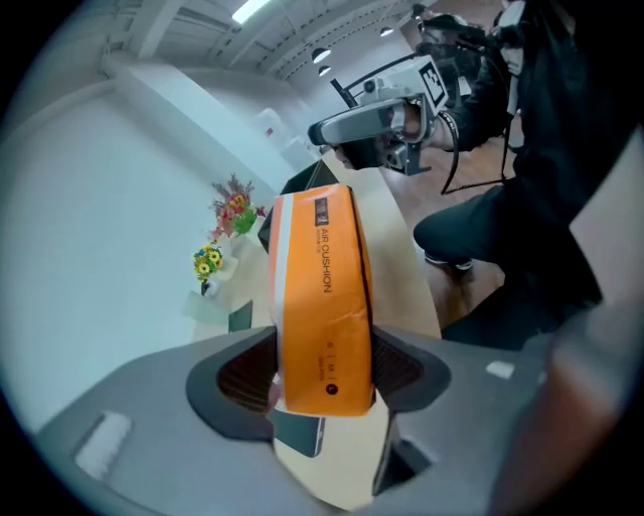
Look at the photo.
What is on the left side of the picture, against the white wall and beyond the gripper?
There are bunches of colourful flowers, including yellow ones and red ones.
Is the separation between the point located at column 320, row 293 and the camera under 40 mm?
no
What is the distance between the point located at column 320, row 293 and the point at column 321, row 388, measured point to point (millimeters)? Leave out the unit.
53
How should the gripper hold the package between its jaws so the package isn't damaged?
It should squeeze gently but firmly from both sides so that the package neither slips nor gets crushed.
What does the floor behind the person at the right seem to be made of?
Wood or wood-look planks
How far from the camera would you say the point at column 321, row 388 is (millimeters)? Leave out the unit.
67
